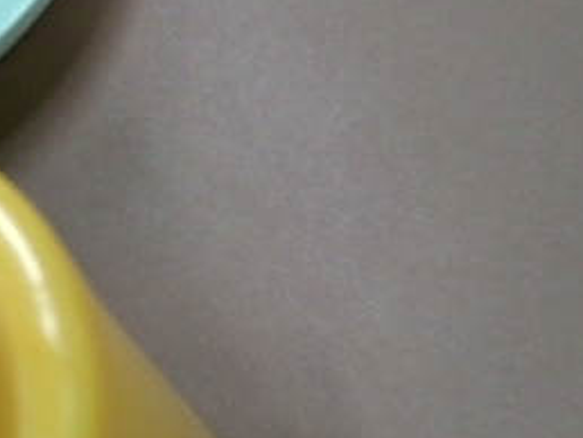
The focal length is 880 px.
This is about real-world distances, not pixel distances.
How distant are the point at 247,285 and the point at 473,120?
0.213ft

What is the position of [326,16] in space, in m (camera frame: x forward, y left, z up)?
(0.220, -0.008, 0.050)

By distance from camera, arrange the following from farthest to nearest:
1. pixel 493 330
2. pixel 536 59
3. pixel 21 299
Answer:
pixel 536 59 → pixel 493 330 → pixel 21 299

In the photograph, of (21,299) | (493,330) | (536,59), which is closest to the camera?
(21,299)

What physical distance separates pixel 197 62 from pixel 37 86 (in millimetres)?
41

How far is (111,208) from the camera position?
0.668 feet

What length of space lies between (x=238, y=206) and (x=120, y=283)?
0.032 metres

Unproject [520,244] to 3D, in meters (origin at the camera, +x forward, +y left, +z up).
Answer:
(0.200, -0.049, -0.005)

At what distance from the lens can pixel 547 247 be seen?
0.199 meters

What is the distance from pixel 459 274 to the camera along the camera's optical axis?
0.198 meters

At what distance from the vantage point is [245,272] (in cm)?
19.8

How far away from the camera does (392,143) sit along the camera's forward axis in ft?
0.684

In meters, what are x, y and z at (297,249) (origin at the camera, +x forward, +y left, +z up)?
(0.200, -0.001, -0.007)

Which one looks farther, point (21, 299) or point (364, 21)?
point (364, 21)

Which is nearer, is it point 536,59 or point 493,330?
point 493,330

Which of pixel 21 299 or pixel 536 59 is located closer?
pixel 21 299

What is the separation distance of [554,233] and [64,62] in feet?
0.404

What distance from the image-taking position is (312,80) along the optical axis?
215 millimetres

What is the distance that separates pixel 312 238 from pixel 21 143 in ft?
0.247

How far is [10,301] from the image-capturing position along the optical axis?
0.067 meters

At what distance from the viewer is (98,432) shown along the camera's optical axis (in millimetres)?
68

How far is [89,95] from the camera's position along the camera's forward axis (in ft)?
0.702

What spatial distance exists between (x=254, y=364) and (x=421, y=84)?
0.254ft
